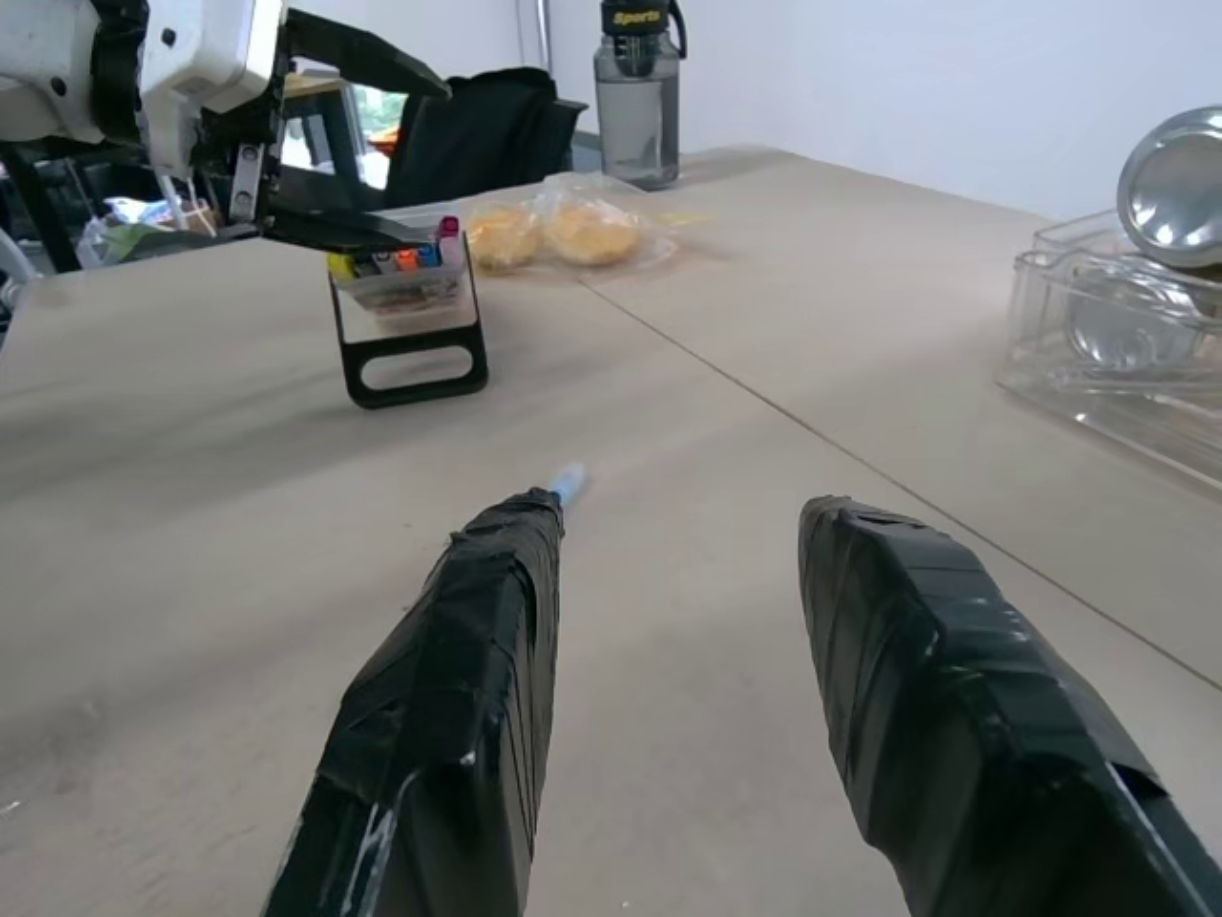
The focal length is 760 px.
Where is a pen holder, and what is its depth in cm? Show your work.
Pixel: (422, 310)
Opposite edges: (339, 337), (478, 312)
Span in pixels = sqrt((478 - 339)^2 + (337 - 312)^2) = 141 px
Actual span ≈ 7.5 cm
Depth = focal length * actual span / span in pixels = 760 * 7.5 / 141 = 40.4 cm
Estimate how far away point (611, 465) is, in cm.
34.4
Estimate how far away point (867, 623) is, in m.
0.072
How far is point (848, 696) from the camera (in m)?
0.078
